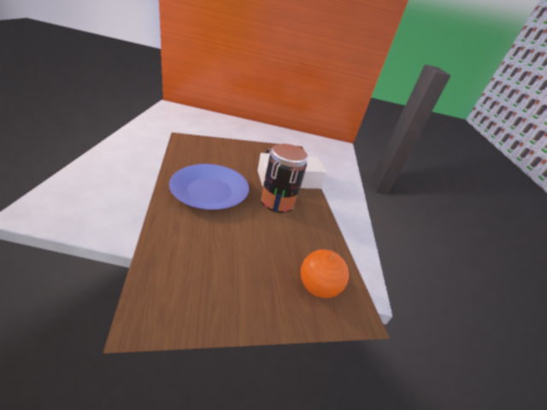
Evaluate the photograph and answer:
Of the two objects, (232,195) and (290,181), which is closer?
(290,181)

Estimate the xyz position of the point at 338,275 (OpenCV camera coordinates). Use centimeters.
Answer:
(10.4, 11.2, 45.6)

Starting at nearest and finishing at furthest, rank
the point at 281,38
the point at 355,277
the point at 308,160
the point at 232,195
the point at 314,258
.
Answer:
1. the point at 314,258
2. the point at 355,277
3. the point at 232,195
4. the point at 308,160
5. the point at 281,38

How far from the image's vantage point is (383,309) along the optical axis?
500 millimetres

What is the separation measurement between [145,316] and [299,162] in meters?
0.379

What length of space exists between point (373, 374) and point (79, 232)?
1218mm

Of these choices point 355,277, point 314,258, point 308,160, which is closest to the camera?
point 314,258

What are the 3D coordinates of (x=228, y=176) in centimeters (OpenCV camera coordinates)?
(-11.1, -7.1, 71.3)

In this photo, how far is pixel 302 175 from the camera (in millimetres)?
610

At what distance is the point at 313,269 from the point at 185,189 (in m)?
0.353

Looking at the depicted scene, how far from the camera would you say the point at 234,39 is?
0.934 metres

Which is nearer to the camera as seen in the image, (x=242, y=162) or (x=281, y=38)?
(x=242, y=162)

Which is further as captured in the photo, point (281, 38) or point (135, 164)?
point (281, 38)

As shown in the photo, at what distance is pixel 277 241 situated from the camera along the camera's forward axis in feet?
1.915

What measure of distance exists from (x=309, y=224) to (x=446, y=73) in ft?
5.766

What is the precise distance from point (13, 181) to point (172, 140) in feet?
4.957

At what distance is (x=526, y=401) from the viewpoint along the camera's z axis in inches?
48.37

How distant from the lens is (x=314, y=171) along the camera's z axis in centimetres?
72.9

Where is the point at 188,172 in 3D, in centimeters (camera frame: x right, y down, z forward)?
(-20.4, -7.9, 69.0)

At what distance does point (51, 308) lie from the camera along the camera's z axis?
1164mm

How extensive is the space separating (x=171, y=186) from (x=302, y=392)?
3.104 ft

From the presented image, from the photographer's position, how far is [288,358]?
118.4cm

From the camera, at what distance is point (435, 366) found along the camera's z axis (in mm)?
1277
